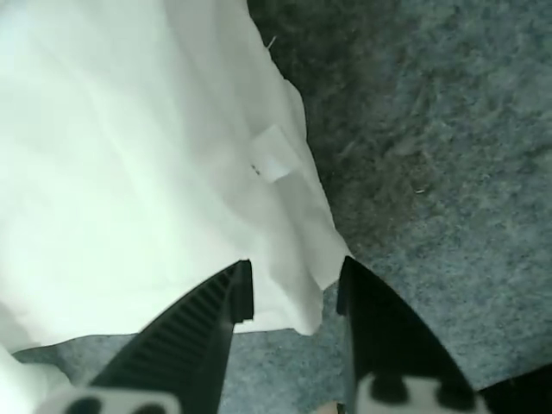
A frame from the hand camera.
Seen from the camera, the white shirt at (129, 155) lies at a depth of 16 cm.
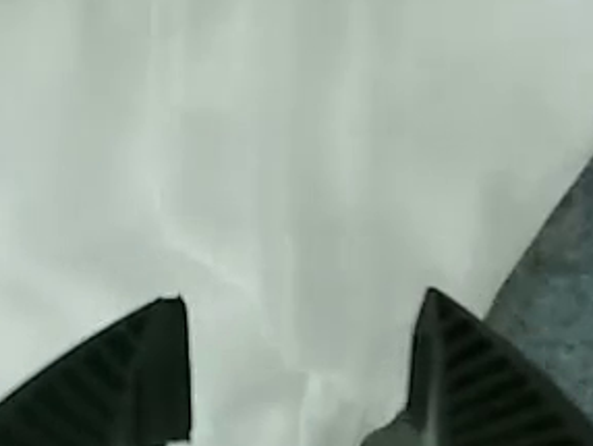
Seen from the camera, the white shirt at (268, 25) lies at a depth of 16 cm.
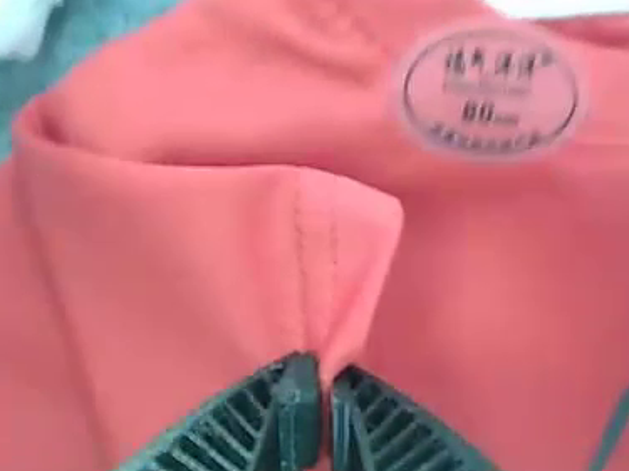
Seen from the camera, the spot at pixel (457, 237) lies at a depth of 15 cm.
